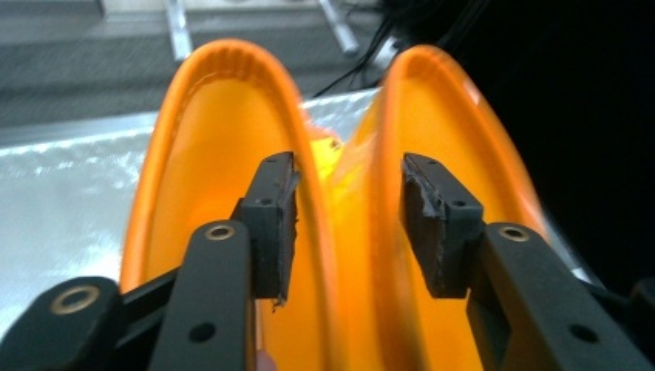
distant one of the spot at pixel <136, 98>, the spot at pixel <108, 258> ... the spot at pixel <136, 98>
the spot at pixel <48, 272> camera distance ... 0.22 m
far object the spot at pixel <380, 45> vs the spot at pixel <44, 152> ... the spot at pixel <380, 45>
larger camera distance the spot at pixel <65, 70> or the spot at pixel <280, 17> ... the spot at pixel <280, 17>
dist the spot at pixel <280, 17> to the spot at pixel <48, 272> ... 1.67 m
